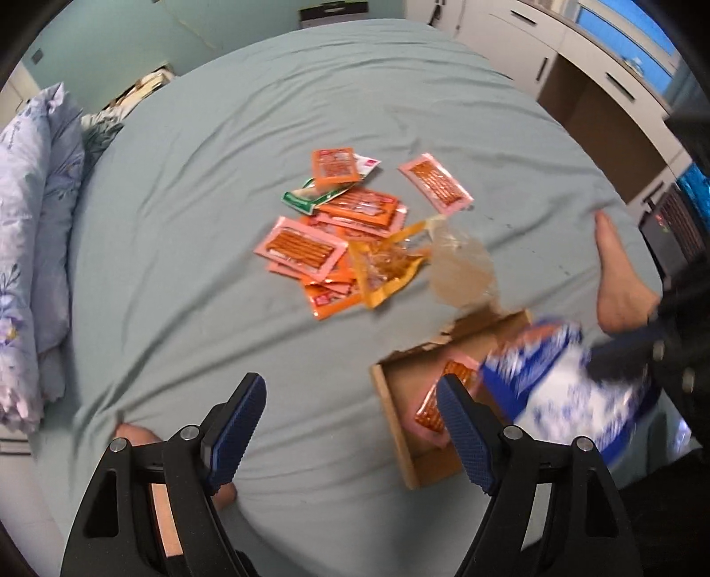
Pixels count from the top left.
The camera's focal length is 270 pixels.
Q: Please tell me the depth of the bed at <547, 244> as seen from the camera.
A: 33.2cm
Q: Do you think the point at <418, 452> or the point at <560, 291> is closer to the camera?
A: the point at <418, 452>
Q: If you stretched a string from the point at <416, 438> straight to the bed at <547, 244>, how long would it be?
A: 33.4cm
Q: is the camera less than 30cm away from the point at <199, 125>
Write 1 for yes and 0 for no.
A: 0
